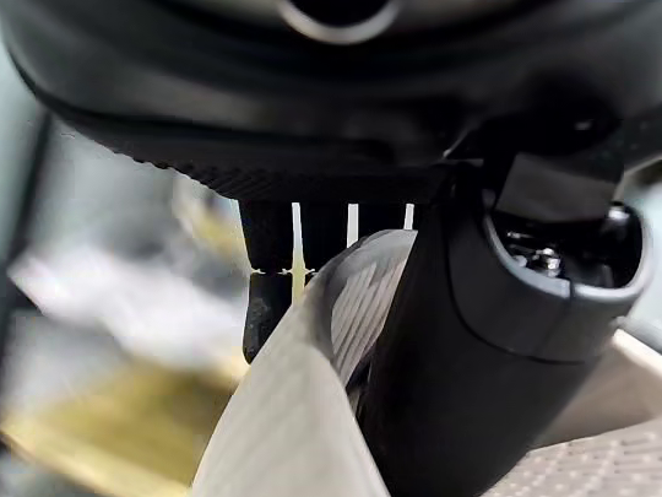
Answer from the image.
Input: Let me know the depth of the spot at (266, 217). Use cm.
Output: About 13.2 centimeters
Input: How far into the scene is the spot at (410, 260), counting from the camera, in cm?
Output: About 6.6 centimeters
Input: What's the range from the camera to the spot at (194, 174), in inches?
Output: About 3.3 inches
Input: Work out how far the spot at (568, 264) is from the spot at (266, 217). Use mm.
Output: About 100 millimeters
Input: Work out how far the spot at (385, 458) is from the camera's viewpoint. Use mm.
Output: About 78 millimeters
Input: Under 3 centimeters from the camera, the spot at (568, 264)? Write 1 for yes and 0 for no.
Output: 0
